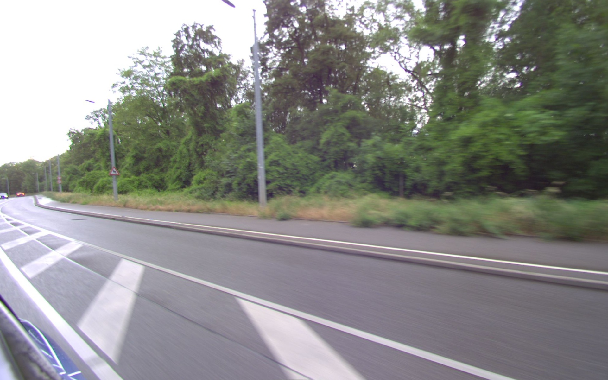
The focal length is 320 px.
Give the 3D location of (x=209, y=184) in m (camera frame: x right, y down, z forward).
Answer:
(-6.68, -0.34, 23.50)

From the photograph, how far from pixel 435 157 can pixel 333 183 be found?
475 cm

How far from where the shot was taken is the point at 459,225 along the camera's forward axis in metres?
7.94

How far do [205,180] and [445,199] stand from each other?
21.0 m

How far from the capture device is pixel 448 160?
11.9 meters

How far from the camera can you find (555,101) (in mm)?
10620

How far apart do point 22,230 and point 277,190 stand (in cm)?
1137

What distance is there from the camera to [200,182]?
91.6ft

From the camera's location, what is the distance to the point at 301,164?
1766cm

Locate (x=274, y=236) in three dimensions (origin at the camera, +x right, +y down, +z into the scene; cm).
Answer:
(-73, 135, 927)

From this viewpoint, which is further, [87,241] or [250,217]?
[250,217]

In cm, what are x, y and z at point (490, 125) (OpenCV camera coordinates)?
(674, -217, 1113)

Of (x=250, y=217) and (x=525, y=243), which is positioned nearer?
(x=525, y=243)

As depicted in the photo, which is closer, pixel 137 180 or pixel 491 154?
pixel 491 154

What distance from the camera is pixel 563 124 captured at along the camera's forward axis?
10.7 m

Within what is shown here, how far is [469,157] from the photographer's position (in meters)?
11.4

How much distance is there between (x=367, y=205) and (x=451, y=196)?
3.97 metres

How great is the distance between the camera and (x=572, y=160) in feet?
33.4

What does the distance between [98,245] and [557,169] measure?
46.9 ft

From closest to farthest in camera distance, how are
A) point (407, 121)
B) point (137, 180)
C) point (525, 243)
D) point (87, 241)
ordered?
point (525, 243)
point (87, 241)
point (407, 121)
point (137, 180)

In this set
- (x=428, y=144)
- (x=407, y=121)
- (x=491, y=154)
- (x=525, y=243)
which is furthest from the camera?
(x=407, y=121)

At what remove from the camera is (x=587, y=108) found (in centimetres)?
942

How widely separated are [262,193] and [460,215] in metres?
8.76
